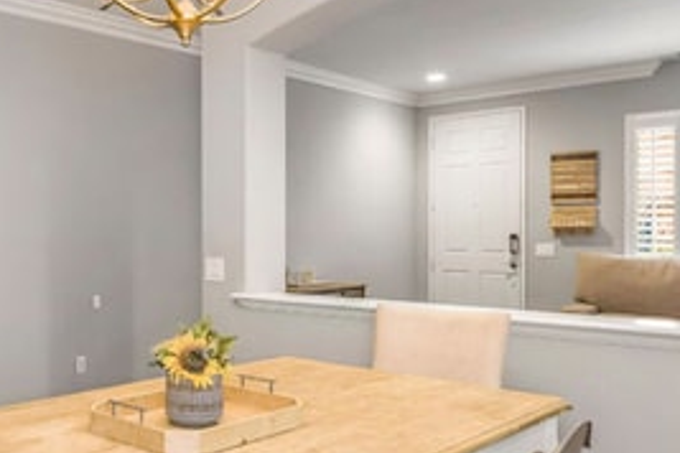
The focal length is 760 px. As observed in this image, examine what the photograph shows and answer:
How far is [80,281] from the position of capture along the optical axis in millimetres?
4628

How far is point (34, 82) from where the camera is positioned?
4.35 m

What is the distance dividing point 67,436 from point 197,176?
13.2ft

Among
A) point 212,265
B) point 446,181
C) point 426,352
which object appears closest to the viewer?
point 426,352

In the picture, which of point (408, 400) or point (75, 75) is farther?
point (75, 75)

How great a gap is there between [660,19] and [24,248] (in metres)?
4.42

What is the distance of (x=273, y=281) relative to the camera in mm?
4001

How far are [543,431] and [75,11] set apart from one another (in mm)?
3608

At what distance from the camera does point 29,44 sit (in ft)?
14.2

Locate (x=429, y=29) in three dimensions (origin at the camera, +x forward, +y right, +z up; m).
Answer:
(5.56, 0.56, 1.36)

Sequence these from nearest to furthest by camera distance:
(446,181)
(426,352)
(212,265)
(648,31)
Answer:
1. (426,352)
2. (212,265)
3. (648,31)
4. (446,181)

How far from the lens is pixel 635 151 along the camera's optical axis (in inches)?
284

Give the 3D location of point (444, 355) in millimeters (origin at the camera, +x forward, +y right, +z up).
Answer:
(2894, 343, -458)

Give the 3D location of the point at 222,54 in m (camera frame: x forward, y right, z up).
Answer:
(3.94, -0.62, 0.90)

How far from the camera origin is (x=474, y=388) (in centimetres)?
248

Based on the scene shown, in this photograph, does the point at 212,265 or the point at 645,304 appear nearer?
the point at 212,265

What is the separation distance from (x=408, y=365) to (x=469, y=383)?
0.27 meters

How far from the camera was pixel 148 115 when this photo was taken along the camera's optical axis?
5.15 meters

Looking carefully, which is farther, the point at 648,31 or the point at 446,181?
the point at 446,181

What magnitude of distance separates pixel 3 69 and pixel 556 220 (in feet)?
16.7

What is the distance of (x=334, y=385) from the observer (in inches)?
95.3

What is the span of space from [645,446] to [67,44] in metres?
3.67

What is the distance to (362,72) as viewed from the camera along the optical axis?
22.7ft
